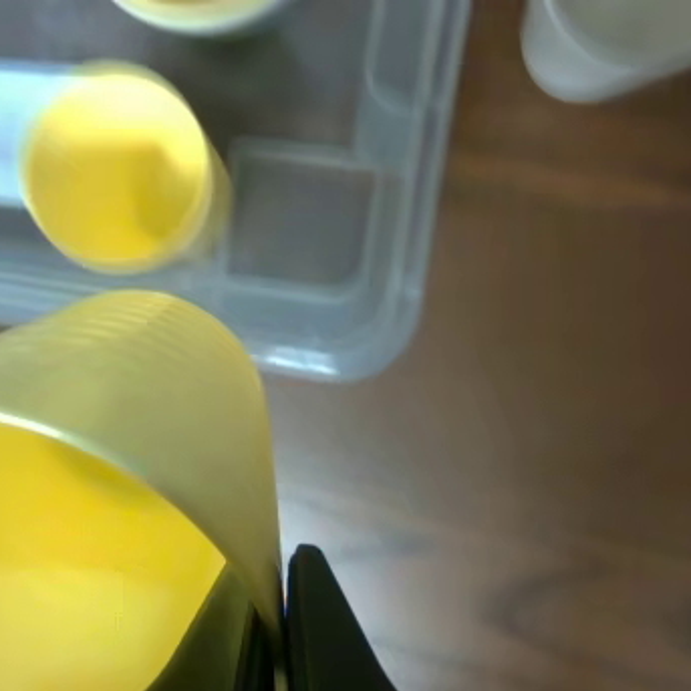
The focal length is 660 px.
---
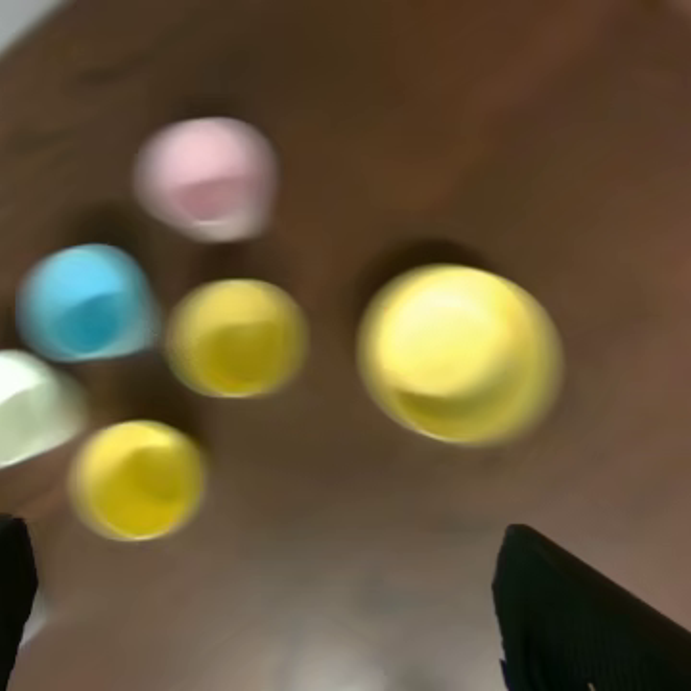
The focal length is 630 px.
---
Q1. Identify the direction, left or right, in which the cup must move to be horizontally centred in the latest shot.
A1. right

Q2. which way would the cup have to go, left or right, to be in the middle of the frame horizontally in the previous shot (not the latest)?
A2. right

